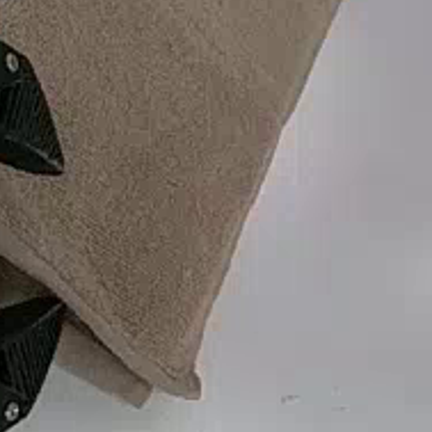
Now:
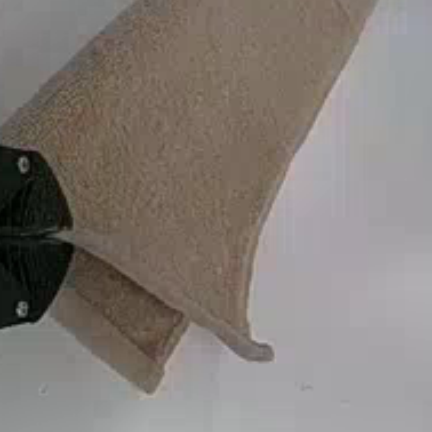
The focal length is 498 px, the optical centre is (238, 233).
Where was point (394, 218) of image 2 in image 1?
[393, 185]
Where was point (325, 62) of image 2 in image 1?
[288, 9]
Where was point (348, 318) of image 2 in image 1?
[343, 307]
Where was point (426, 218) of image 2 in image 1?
out of view
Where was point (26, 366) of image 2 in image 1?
out of view
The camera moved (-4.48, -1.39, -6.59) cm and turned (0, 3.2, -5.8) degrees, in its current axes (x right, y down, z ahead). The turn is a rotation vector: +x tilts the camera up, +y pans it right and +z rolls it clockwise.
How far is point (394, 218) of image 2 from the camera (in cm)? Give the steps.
In image 1: (393, 185)
Lens distortion: small
Corrected for the turn = (393, 185) rotated by (0, -3.2, 5.8) degrees = (367, 200)
Disparity in x = 367 − 394 = -27 px
Pixels from centre = 367 − 238 = 129 px
Depth = (focal length × move right − pixels from centre × move ahead) ÷ disparity = (498 × (-4.48) − 129 × (-6.59)) ÷ (-27) = (-2231.04 − (-850.11)) ÷ (-27) = -1380.93 ÷ (-27) = 51.1 cm
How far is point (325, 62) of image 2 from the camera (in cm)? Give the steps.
In image 1: (288, 9)
Lens distortion: small
Corrected for the turn = (288, 9) rotated by (0, -3.2, 5.8) degrees = (282, 15)
Disparity in y = 15 − 62 = -47 px
Pixels from centre = 15 − 233 = -218 px
Depth = (focal length × move down − pixels from centre × move ahead) ÷ disparity = (498 × (-1.39) − (-218) × (-6.59)) ÷ (-47) = (-692.22 − 1436.62) ÷ (-47) = -2128.84 ÷ (-47) = 45.3 cm
